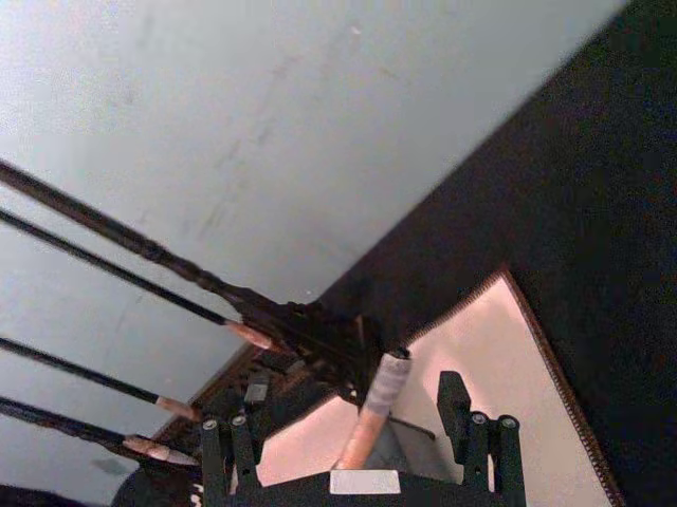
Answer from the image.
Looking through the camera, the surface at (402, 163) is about 40.7 centimetres away.
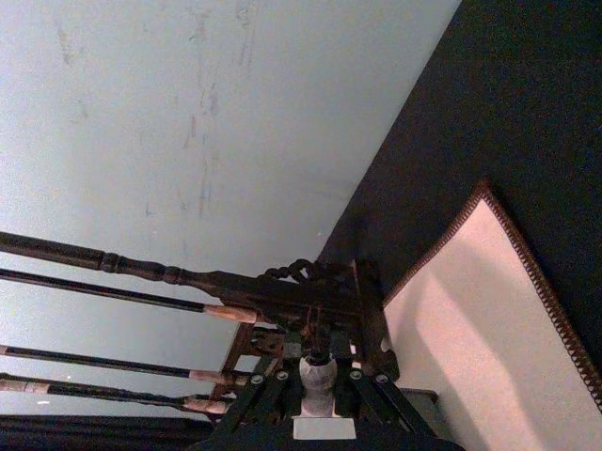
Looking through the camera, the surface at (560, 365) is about 14.6 centimetres away.
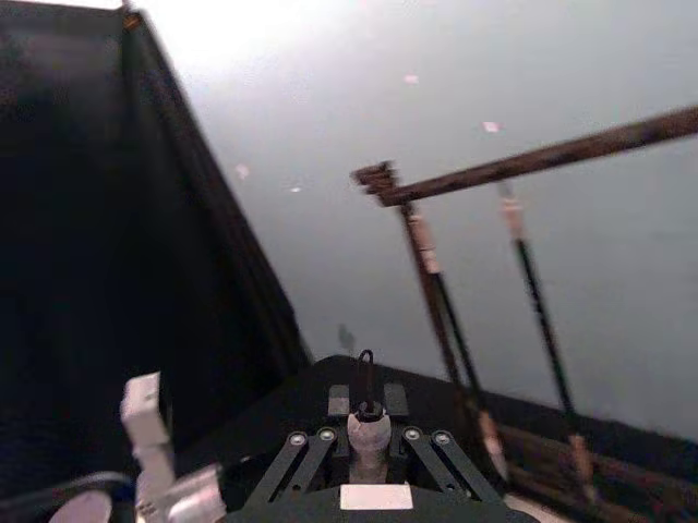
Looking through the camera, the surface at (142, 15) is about 94.1 centimetres away.
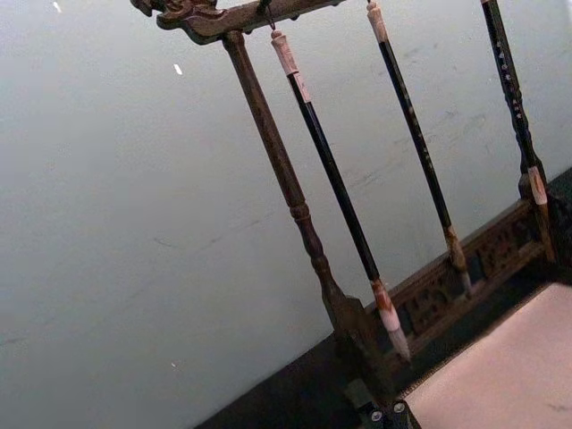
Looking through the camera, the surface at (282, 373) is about 34.9 centimetres away.
